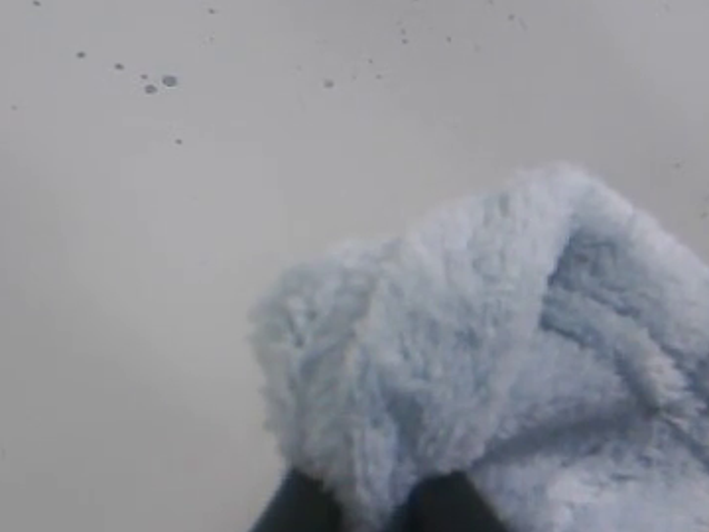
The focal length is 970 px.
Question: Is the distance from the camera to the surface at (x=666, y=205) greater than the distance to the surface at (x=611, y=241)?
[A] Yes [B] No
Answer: [A]

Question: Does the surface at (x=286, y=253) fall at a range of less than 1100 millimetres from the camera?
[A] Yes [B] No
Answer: [A]

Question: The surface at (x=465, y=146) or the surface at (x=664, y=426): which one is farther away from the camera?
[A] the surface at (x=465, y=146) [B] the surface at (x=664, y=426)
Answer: [A]

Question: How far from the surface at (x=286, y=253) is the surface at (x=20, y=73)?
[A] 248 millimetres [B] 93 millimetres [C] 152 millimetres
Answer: [C]

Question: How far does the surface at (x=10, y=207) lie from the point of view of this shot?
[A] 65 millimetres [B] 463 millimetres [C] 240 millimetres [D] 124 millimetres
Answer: [B]

